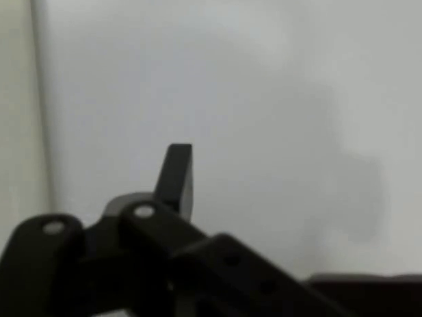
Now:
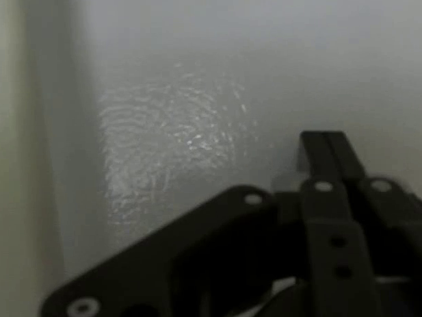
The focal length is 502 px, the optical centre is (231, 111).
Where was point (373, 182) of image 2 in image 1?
on the gripper
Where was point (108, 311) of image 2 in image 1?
on the gripper
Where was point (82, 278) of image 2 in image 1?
on the gripper
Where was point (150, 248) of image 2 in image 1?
on the gripper
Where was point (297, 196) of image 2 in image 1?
on the gripper
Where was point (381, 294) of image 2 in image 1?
on the gripper
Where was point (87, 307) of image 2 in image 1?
on the gripper
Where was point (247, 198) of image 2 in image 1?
on the gripper
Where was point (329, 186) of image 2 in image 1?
on the gripper
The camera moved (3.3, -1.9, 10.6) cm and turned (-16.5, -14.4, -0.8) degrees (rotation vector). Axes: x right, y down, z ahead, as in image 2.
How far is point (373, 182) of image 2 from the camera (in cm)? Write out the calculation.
Same point in image 1: it moves with the camera, so can't triangulate
Estimated depth ≈ 12.8 cm
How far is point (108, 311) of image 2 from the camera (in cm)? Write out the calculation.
Same point in image 1: it moves with the camera, so can't triangulate
Estimated depth ≈ 8.5 cm
